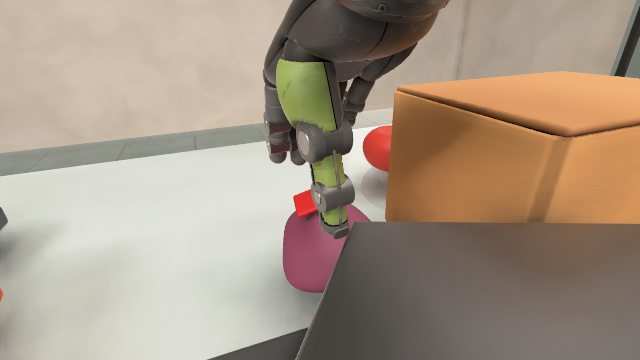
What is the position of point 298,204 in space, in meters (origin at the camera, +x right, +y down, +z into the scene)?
(-0.017, 0.019, 0.252)

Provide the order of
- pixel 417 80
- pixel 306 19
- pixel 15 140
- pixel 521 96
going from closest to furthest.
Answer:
1. pixel 306 19
2. pixel 521 96
3. pixel 15 140
4. pixel 417 80

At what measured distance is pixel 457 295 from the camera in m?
0.121

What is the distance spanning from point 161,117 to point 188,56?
23.96 inches

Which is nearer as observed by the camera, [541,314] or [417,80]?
[541,314]

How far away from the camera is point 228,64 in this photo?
296.4cm

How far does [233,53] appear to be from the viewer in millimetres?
2942

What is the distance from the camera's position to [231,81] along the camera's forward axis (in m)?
3.032

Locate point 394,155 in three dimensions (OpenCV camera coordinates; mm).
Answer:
(71, -23, 306)

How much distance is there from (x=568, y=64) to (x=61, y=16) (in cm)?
410.6

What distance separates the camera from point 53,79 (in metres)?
2.556

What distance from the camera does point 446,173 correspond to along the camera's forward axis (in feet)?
0.793

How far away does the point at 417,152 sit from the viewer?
0.271 m

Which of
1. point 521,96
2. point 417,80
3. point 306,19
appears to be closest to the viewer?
point 306,19

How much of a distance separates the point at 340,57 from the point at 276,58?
0.141 feet

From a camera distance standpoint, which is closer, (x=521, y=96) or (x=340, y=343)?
(x=340, y=343)

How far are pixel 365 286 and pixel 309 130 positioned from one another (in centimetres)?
7.5

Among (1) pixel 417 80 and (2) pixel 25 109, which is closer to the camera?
(2) pixel 25 109

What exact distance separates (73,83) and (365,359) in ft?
10.968

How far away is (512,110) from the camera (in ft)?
0.632

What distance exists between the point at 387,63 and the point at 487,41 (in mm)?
3957

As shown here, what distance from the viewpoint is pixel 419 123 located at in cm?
26.2

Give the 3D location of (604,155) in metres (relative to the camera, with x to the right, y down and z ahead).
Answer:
(0.156, -0.013, 0.175)
